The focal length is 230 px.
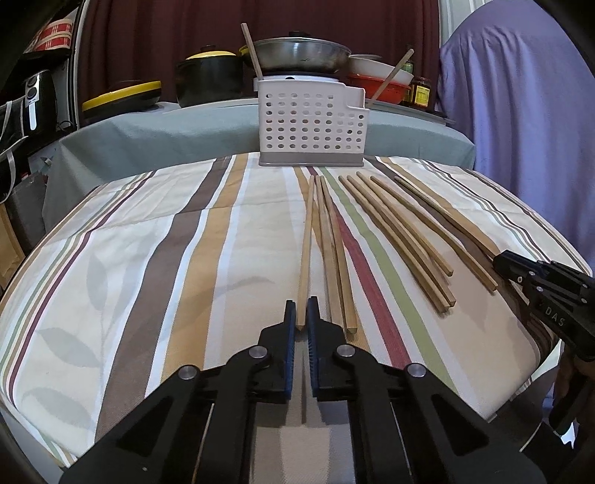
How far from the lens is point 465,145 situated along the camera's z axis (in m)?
0.518

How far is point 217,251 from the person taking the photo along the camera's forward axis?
0.572ft

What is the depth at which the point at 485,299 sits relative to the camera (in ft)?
0.446

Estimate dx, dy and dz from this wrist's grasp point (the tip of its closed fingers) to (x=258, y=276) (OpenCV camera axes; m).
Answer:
(-0.029, -0.017, 0.024)

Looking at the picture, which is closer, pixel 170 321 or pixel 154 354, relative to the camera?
pixel 154 354

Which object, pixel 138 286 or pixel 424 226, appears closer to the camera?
pixel 138 286

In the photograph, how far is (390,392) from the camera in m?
0.062

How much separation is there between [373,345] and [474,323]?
0.271 ft

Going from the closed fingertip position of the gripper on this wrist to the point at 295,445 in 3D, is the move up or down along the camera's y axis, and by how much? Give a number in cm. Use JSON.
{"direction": "down", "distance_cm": 5.0}

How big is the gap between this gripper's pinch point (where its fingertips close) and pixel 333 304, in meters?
0.021

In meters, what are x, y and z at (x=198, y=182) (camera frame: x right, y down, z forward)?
(-0.151, -0.101, 0.303)

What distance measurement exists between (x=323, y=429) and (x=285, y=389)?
4.1 cm

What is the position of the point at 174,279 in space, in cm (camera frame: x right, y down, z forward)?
(-9.2, 2.1, 14.7)

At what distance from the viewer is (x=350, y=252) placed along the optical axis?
0.584 feet

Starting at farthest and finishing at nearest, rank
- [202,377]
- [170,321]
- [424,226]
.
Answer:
[424,226]
[170,321]
[202,377]

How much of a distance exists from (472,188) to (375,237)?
352 millimetres

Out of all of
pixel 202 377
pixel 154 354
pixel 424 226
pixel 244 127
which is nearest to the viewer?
pixel 202 377

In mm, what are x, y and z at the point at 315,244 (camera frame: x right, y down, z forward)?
(12, -5, 186)

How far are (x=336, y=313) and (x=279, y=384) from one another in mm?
71

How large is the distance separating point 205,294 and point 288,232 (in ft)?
0.299

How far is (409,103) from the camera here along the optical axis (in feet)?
1.971

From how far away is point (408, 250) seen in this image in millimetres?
183

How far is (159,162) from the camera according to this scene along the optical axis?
0.448 meters

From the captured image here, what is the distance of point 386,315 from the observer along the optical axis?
0.130 metres

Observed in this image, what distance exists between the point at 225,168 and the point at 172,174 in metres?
0.099

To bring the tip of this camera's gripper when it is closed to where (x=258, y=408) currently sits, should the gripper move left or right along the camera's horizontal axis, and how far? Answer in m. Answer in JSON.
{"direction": "left", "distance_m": 0.019}

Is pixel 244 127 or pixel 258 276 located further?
pixel 244 127
